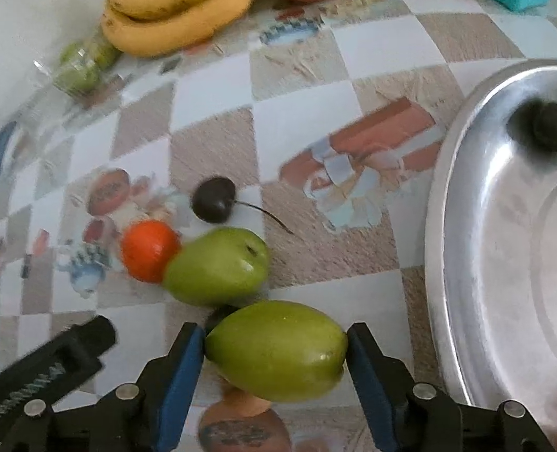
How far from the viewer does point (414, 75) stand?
17.5 cm

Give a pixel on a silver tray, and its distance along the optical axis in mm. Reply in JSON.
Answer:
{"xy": [457, 307], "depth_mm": 111}

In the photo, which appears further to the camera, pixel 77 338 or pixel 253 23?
pixel 253 23

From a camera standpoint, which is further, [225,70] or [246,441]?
[225,70]

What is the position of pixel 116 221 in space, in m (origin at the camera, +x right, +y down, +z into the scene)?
(-0.120, -0.005, 0.218)

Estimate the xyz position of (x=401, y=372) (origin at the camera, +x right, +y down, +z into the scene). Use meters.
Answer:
(0.035, 0.041, 0.079)

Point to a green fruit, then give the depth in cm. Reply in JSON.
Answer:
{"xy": [276, 351], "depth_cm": 10.1}

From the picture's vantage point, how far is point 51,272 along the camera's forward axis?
9.12 inches

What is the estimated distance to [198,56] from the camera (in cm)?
25.1

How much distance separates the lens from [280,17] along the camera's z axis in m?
0.238

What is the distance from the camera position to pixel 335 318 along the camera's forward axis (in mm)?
146

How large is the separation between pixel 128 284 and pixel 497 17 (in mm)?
344

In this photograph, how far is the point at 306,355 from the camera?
100 mm

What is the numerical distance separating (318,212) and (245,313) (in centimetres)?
7.3

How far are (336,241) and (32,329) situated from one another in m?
0.273

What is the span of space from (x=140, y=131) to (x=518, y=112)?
0.267m

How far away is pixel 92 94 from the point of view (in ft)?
1.022

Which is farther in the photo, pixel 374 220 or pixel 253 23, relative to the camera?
pixel 253 23

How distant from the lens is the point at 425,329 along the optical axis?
130mm
